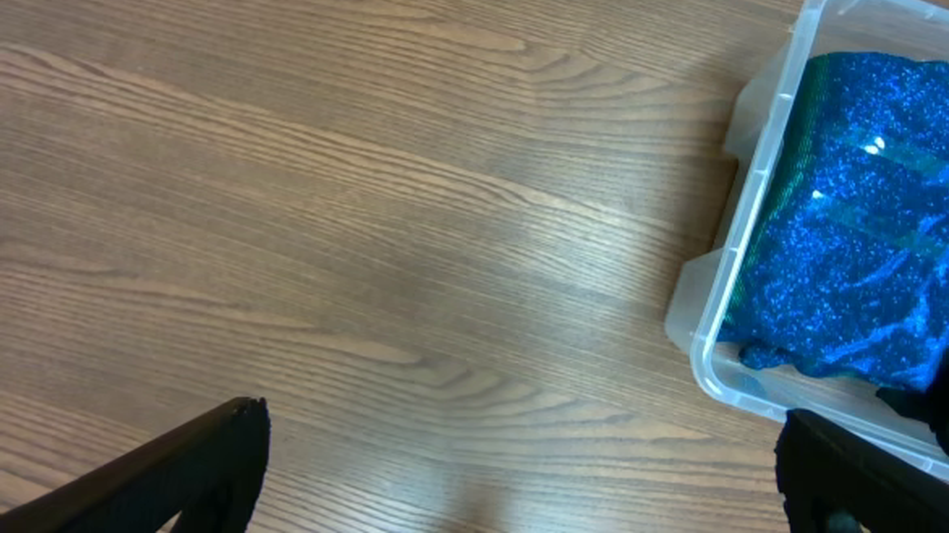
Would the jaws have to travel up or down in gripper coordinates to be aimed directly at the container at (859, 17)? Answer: up
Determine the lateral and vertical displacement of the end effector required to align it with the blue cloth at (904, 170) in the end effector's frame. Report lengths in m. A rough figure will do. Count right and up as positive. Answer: +0.24, -0.03
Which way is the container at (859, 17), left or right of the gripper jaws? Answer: right
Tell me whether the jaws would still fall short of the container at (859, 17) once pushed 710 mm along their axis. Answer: No
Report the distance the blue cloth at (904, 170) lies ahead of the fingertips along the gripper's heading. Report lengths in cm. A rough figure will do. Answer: 24
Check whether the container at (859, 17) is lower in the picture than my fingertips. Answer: No
